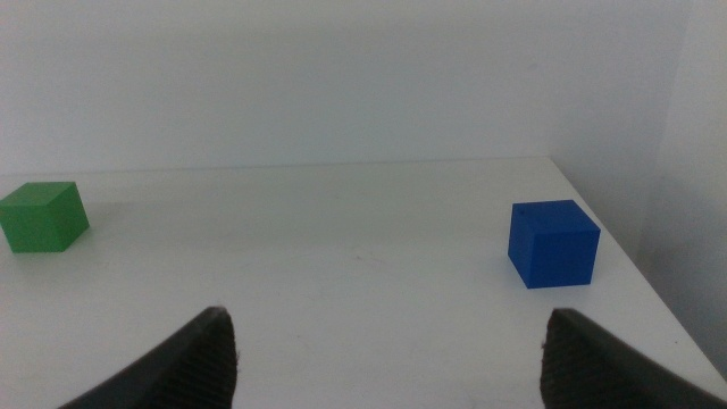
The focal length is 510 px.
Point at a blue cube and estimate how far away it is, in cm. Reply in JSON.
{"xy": [554, 241], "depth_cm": 37.9}
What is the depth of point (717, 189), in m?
0.54
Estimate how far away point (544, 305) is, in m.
0.38
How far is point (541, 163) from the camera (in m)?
0.63
